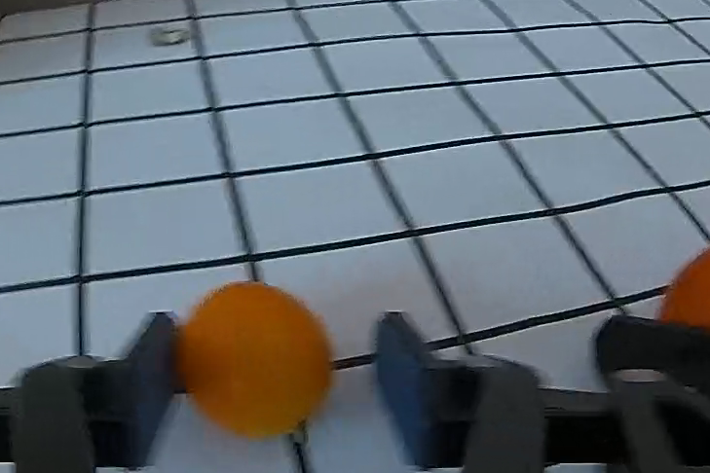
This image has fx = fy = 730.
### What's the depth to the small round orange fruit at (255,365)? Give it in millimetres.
approx. 132 mm

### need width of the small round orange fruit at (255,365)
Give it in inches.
approx. 1.2 in

